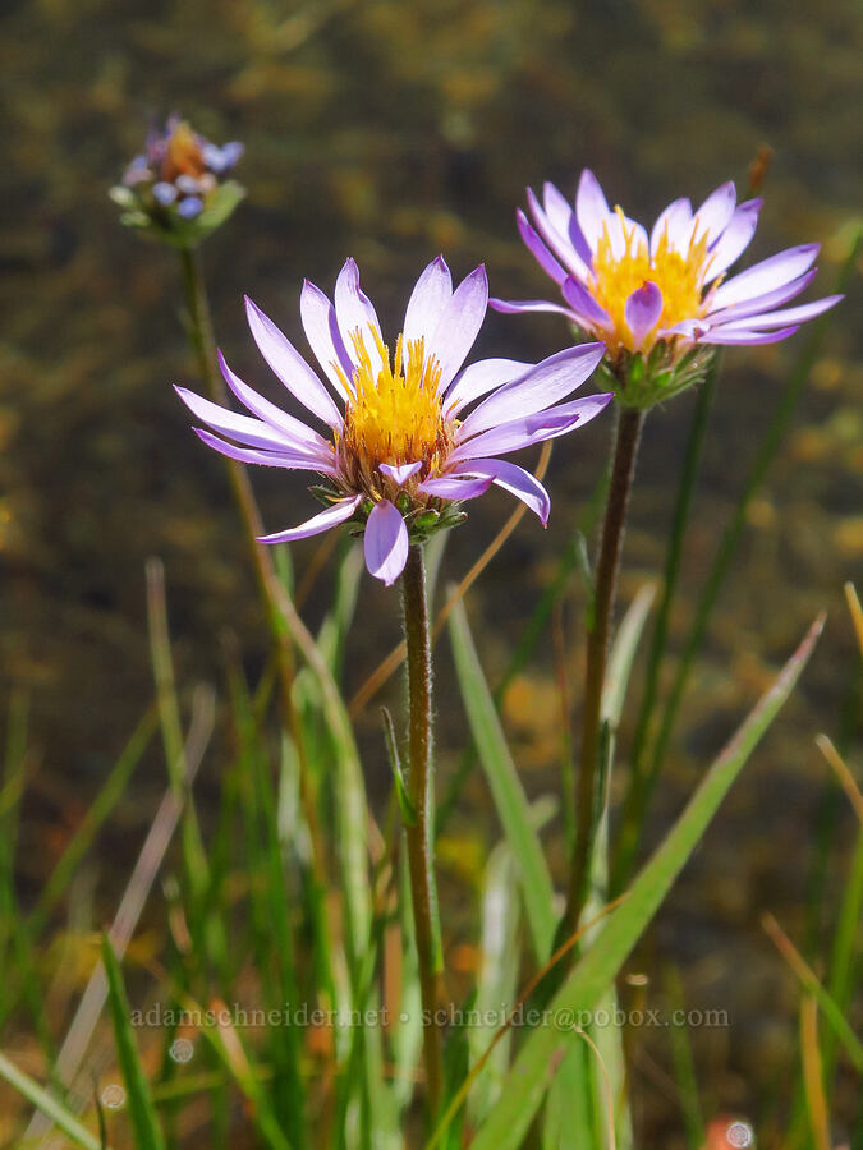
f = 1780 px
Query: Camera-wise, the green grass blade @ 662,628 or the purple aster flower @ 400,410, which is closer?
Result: the purple aster flower
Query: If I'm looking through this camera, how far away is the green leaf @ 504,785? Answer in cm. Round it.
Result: 19 centimeters
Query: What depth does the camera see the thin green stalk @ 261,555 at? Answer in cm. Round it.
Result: 22 centimeters
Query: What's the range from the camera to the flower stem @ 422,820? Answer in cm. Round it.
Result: 16 centimeters
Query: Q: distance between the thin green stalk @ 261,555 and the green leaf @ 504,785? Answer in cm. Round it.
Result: 4 centimeters
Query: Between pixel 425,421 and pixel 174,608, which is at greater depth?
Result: pixel 174,608
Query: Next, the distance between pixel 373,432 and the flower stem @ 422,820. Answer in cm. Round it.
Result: 4 centimeters
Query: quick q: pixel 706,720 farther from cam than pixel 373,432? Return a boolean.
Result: true
